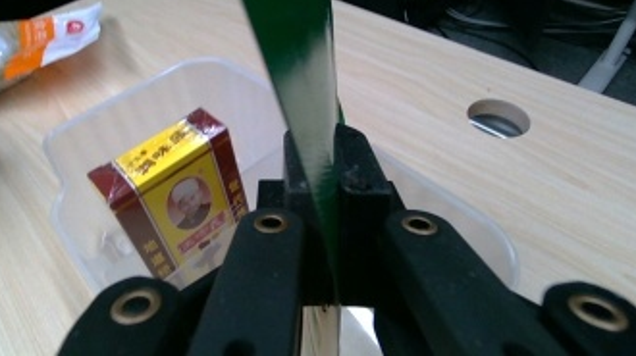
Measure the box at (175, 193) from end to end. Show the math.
Actual size ≈ 5.6 cm
Edges: (124, 227), (234, 156)
Size in the image = √((234 − 124)² + (227 − 156)²) = 131 px
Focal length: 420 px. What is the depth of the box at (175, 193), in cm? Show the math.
Distance from the camera = focal length × actual size / size in the image = 420 × 5.6 / 131 = 18.0 cm
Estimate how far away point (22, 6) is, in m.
0.86
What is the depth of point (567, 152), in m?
0.32
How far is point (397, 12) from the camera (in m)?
1.44
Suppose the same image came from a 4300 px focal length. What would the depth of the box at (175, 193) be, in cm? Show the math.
Distance from the camera = focal length × actual size / size in the image = 4300 × 5.6 / 131 = 183.8 cm
